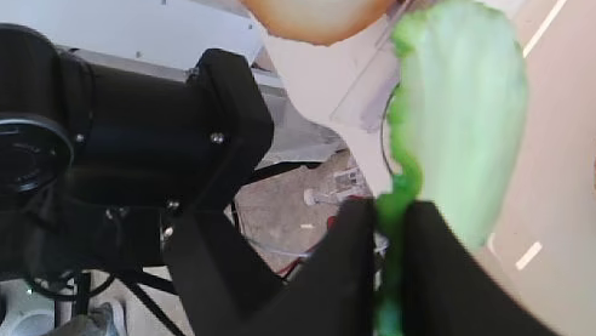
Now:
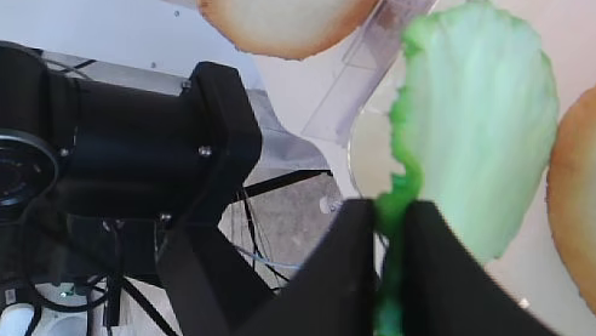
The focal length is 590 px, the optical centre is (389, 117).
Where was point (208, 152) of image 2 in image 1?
[221, 139]
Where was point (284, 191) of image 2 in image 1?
[262, 183]
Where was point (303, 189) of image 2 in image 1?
[281, 182]
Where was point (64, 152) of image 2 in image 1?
[79, 137]
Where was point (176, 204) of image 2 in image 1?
[185, 191]
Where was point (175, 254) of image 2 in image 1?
[183, 242]
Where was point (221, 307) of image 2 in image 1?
[232, 295]
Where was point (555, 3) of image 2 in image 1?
out of view
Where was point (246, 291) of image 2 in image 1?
[256, 279]
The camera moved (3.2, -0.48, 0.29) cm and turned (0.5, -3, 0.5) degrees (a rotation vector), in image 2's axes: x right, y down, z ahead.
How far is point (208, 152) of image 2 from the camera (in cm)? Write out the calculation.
Same point in image 1: (221, 139)
Lens distortion: small
Without the rotation = (221, 139) rotated by (-0.5, 3, -0.5) degrees = (254, 145)
Shift in x = 254 − 208 = 46 px
Pixels from centre = 254 − 389 = -135 px
Depth = (focal length × move right − pixels from centre × move ahead) ÷ shift = (590 × 3.2 − (-135) × 0.29) ÷ 46 = (1888 − (-39.15)) ÷ 46 = 1927.15 ÷ 46 = 41.9 cm
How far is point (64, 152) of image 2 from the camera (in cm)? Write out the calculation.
Same point in image 1: (79, 137)
Lens distortion: small
Without the rotation = (79, 137) rotated by (-0.5, 3, -0.5) degrees = (118, 144)
Shift in x = 118 − 64 = 54 px
Pixels from centre = 118 − 389 = -271 px
Depth = (focal length × move right − pixels from centre × move ahead) ÷ shift = (590 × 3.2 − (-271) × 0.29) ÷ 54 = (1888 − (-78.59)) ÷ 54 = 1966.59 ÷ 54 = 36.4 cm
